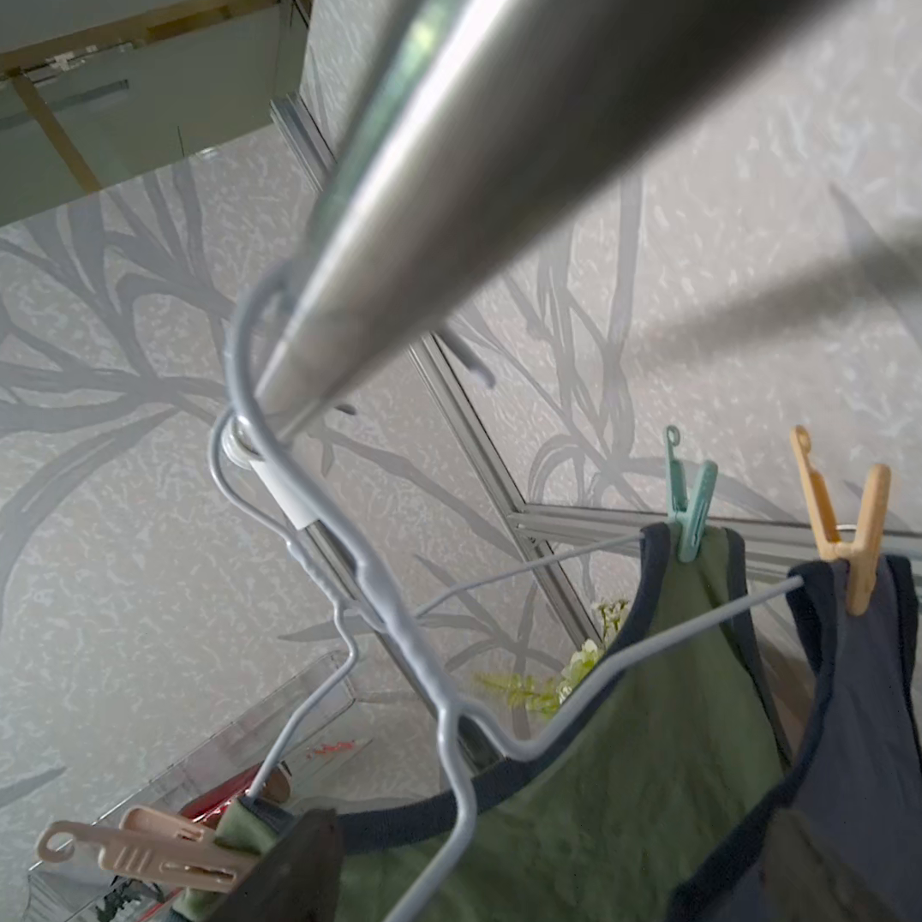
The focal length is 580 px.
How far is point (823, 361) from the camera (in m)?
0.34
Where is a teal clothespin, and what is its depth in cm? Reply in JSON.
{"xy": [689, 515], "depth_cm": 33.9}
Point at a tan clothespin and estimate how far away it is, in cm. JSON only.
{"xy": [163, 851], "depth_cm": 22.0}
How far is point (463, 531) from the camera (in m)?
0.81
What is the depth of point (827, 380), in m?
0.35
